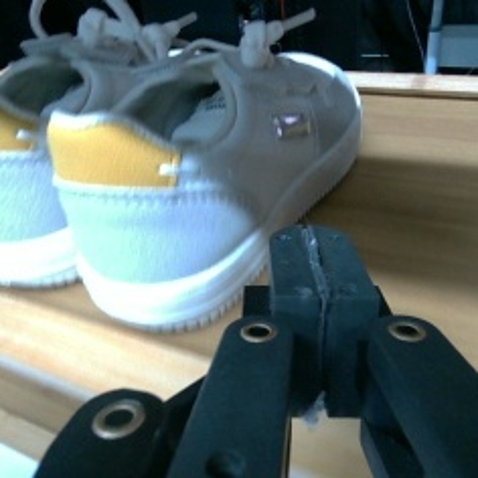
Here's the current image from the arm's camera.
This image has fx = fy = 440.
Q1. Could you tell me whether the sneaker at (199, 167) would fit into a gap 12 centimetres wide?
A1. Yes.

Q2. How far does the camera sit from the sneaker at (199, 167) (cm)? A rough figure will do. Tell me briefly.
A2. Approximately 12 centimetres.

